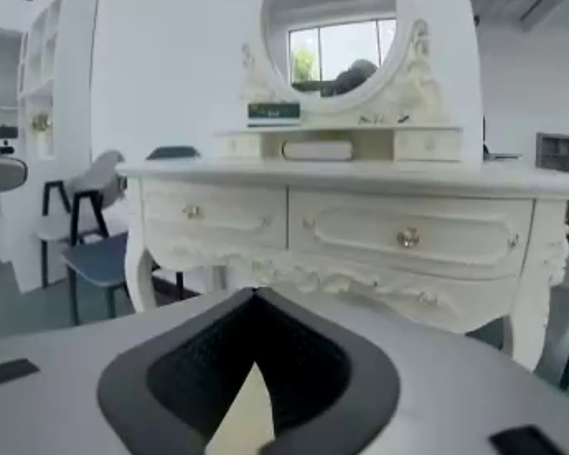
How far does the point at [79, 71] lie from the point of view of this shot? -> 97 cm
Tell me if the point at [388, 17] is farther away than the point at [442, 290]. Write 1 for yes and 0 for no. -> 1
Would the point at [360, 142] be more than 100 cm from the camera in this shot? Write 1 for yes and 0 for no. -> 0
